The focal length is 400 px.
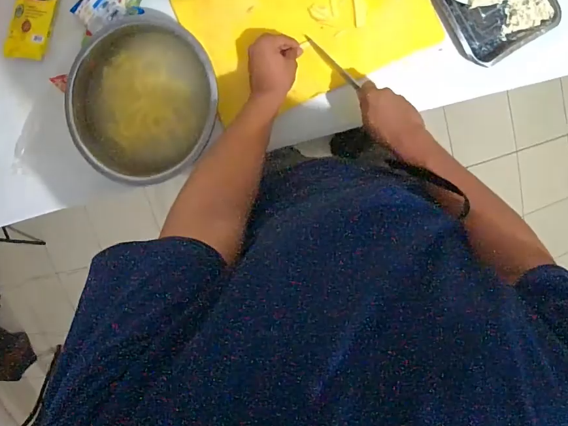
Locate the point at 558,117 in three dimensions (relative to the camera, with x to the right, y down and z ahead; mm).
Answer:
(1189, -383, 1410)

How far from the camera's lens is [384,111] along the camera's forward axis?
0.561m

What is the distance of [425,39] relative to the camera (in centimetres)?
65.9

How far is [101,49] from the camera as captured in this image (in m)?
0.615

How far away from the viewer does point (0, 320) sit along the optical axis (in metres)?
1.635

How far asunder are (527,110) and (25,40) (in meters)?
1.727

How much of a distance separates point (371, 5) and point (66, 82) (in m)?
0.570

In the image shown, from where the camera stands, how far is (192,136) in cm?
70.4

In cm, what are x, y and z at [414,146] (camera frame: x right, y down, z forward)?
(17.8, -8.9, 52.3)

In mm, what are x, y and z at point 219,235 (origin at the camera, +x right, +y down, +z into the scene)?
(-62, 22, 381)

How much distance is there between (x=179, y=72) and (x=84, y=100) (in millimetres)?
180

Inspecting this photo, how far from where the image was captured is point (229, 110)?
0.704 m

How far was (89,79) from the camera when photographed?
2.048 ft

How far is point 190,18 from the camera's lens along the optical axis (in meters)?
0.645

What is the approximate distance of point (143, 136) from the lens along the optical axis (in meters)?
0.682

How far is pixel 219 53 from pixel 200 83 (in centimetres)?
6.2
